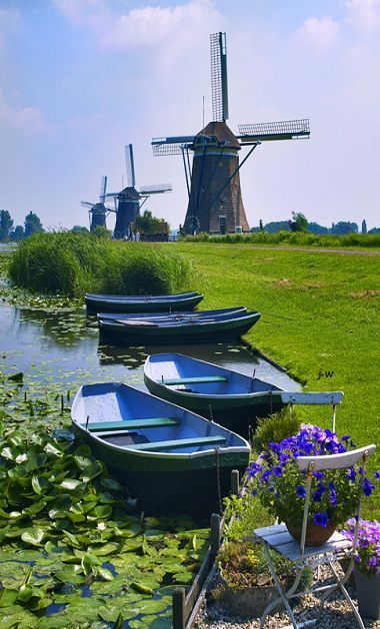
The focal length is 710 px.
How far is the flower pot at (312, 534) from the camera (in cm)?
450.0
